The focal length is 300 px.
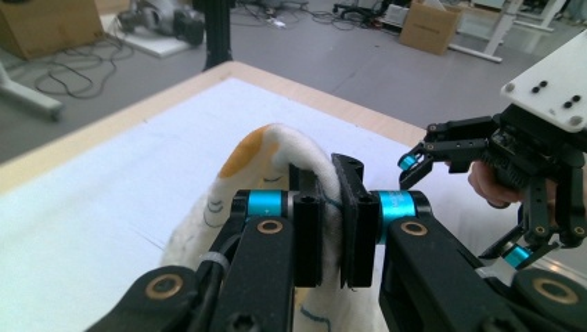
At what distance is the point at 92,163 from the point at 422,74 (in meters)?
2.467

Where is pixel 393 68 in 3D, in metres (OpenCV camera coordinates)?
(0.787, -0.766, 2.354)

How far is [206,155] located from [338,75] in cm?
190.7

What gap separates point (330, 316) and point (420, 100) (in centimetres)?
214.5

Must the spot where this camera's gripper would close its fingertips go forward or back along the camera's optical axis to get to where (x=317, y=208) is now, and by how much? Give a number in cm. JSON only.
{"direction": "back", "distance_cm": 3.5}

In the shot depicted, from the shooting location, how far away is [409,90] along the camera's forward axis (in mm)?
2092

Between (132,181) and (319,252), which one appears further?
(132,181)

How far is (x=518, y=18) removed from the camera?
3.272 meters

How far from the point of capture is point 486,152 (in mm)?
260

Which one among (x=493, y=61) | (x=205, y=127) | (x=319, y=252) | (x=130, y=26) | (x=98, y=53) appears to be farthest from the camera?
(x=493, y=61)

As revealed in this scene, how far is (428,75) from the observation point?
234.9 centimetres

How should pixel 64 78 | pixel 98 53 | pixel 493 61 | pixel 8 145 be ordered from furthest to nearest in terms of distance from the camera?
pixel 493 61
pixel 98 53
pixel 64 78
pixel 8 145

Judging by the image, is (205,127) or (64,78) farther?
(64,78)

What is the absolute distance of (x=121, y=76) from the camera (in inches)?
69.84

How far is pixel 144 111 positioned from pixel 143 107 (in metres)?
0.015

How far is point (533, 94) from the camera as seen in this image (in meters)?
0.210

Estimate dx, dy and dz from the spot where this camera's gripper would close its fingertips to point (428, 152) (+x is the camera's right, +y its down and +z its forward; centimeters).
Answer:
(11.3, -1.9, 15.9)

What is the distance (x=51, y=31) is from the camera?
1.833m

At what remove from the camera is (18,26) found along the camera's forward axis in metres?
1.690

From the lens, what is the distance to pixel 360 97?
1.922 metres

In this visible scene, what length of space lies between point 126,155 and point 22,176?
0.107m

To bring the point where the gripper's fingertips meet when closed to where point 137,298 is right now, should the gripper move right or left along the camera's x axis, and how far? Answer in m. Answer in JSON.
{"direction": "left", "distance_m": 0.037}

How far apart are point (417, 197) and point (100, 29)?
2.616 m

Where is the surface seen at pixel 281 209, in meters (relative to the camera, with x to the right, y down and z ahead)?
(-0.003, 0.012, 0.082)

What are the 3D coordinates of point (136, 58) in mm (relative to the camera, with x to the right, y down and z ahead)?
(-1036, -706, 1966)

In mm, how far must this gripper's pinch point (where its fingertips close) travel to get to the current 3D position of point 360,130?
383

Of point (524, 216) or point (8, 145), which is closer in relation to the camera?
point (524, 216)
